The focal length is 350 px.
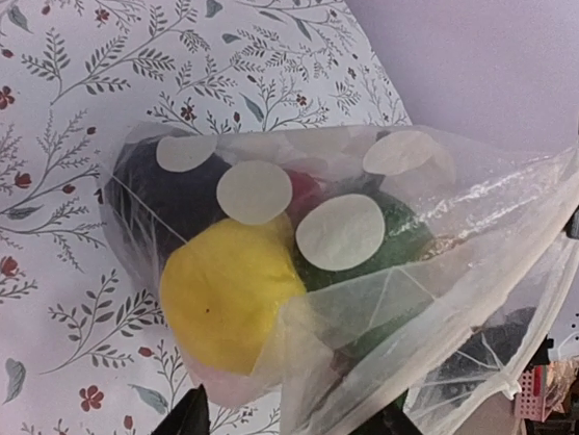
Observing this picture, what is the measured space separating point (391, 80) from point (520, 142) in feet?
0.762

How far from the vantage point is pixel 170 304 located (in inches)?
5.27

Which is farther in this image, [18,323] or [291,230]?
[18,323]

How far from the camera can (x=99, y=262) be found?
0.199 m

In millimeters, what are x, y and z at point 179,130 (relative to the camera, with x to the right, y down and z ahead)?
(-84, -67, 257)

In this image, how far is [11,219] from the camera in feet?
0.547

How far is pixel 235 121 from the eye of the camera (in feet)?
0.968

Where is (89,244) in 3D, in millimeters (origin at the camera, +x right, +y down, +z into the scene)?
(-125, 16, 197)

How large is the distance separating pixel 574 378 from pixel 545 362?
0.612 m

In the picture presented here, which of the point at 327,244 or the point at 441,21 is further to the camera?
the point at 441,21

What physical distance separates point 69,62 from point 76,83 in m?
0.019

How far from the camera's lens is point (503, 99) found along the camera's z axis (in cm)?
46.2

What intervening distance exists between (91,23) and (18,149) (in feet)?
0.390

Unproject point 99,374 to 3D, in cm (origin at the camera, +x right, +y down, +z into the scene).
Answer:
(-11.7, 9.6, 18.2)

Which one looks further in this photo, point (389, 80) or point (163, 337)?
point (389, 80)

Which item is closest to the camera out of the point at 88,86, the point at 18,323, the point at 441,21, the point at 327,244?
the point at 327,244

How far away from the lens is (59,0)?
20.3 centimetres

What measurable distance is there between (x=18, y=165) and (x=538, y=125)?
62.8 centimetres

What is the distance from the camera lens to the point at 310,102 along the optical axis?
1.202ft

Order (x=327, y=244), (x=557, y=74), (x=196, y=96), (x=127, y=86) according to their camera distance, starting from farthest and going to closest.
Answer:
(x=557, y=74) > (x=196, y=96) > (x=127, y=86) > (x=327, y=244)

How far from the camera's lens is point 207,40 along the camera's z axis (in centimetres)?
29.2

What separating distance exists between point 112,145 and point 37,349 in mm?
141

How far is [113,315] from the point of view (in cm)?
19.8
